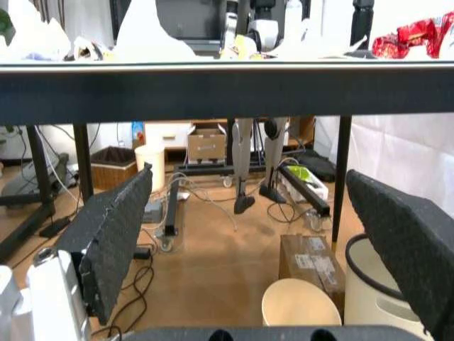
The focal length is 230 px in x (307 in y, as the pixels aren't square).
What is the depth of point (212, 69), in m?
0.236
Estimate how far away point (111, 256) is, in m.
0.082
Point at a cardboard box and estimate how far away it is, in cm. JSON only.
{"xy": [206, 142], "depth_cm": 216.4}
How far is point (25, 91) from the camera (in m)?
0.229
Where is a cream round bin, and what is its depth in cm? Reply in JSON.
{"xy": [292, 302], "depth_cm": 78.2}
